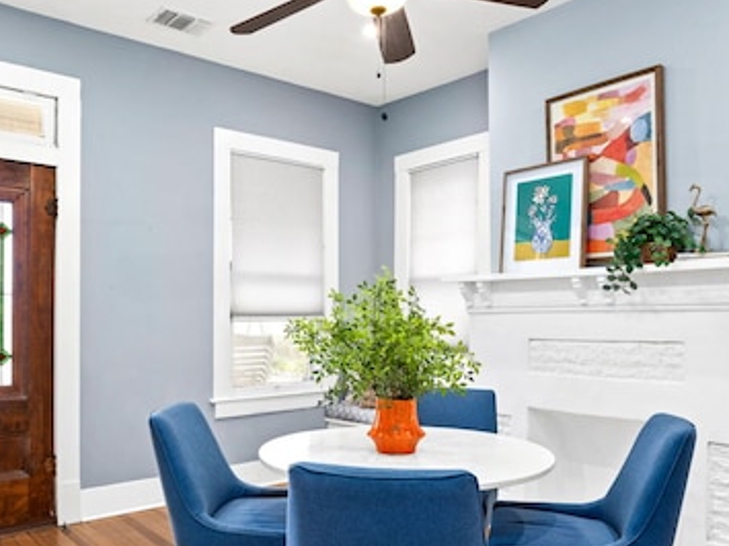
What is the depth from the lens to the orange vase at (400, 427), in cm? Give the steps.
Edge pixels: (396, 398), (396, 455)
Physical span parallel to the image plane ≈ 19.4 cm
Apparent span = 455 - 398 = 57 px
Focal length ≈ 670 px
Depth = focal length · physical span / apparent span = 670 · 19.4 / 57 = 228.0 cm
